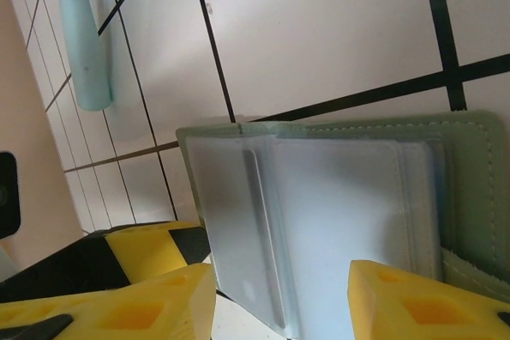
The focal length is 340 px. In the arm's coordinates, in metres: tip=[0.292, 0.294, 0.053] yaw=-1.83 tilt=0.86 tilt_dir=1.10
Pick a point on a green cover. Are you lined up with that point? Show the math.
Green cover: at (476, 177)
Where the gripper would land, going straight down: (348, 239)
Gap right in the image ≈ 0.032 m
Gap up in the image ≈ 0.028 m
Image right, in the arm's axes = (cos(yaw), sin(yaw)) = (cos(-1.83), sin(-1.83)) = (-0.256, -0.967)
Image up, in the arm's axes = (-sin(yaw), cos(yaw)) = (0.967, -0.256)
Move = gap right · image right + gap up · image up = 0.032 · (-0.256, -0.967) + 0.028 · (0.967, -0.256) = (0.019, -0.038) m
New position = tip + move = (0.292, 0.294) + (0.019, -0.038) = (0.311, 0.256) m
Length of the move = √(0.019² + (-0.038)²) = 0.042 m
Lined up (within 0.02 m)? 0.042 ≥ 0.02, so no
